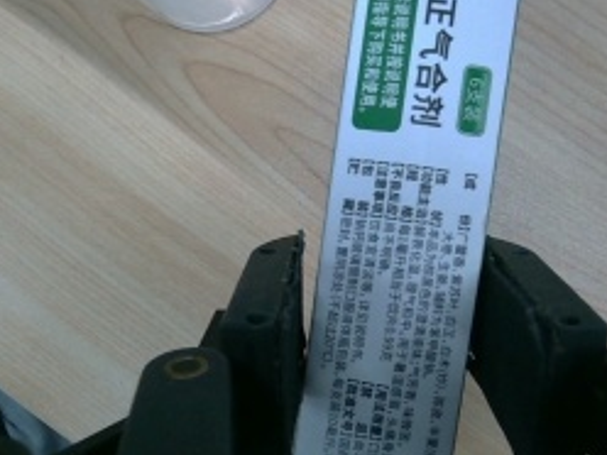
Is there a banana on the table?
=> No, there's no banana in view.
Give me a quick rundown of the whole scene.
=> A black two-finger gripper is positioned around a long white carton with green panels and Chinese text. Below it is a light wood-grain surface. Part of a pale, rounded object shows at the top edge, and something bluish-grey is in the bottom-left corner.
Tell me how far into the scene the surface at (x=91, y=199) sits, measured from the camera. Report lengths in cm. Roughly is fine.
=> 19 centimeters.
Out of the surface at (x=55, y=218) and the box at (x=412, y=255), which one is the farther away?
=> The surface at (x=55, y=218).
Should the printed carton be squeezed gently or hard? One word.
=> Gently
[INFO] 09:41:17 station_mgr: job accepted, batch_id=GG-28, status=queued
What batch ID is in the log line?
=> The batch ID is GG-28.
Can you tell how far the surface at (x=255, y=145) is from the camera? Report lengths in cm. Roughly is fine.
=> 19 centimeters.
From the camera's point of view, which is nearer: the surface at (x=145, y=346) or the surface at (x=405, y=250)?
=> The surface at (x=405, y=250).
